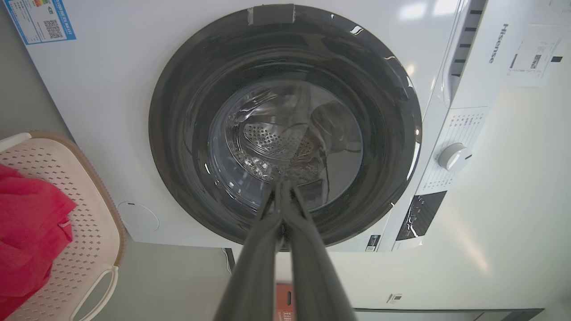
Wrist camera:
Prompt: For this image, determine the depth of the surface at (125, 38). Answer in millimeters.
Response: 325

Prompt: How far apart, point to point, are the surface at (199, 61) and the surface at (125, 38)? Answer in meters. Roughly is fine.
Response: 0.13

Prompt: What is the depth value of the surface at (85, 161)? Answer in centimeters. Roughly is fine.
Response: 36

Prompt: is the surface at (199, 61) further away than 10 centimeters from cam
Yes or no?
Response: yes

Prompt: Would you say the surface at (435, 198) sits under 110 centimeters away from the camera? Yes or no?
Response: yes

